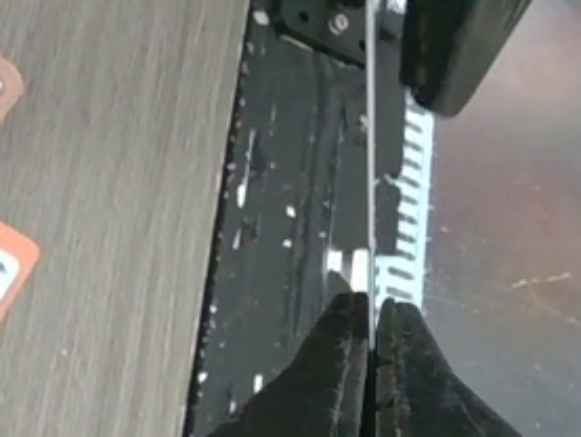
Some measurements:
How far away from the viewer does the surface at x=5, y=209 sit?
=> 37.5 cm
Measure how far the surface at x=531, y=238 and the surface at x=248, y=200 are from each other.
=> 20.9 cm
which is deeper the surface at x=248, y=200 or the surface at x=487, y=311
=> the surface at x=487, y=311
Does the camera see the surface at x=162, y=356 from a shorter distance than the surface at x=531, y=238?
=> yes
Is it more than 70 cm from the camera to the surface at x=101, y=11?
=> no
